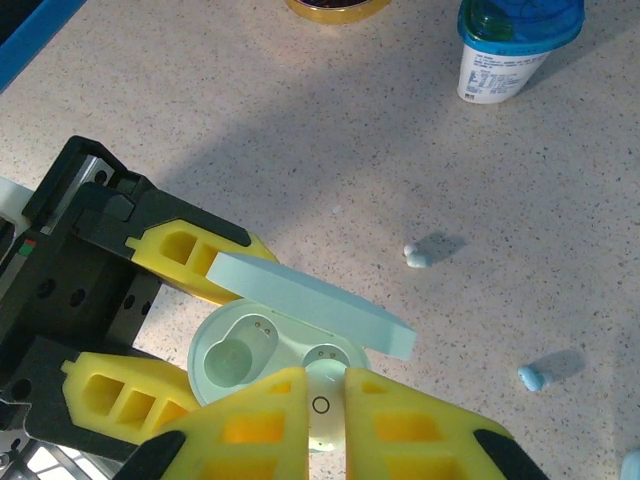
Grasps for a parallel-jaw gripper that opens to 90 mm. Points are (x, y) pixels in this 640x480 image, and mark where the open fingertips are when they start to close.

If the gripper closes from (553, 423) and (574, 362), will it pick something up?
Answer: No

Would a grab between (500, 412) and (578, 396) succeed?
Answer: No

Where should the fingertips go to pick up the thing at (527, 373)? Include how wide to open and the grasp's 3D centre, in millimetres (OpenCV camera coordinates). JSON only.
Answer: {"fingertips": [[519, 398], [539, 361]], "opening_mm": 37, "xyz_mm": [178, 117, 333]}

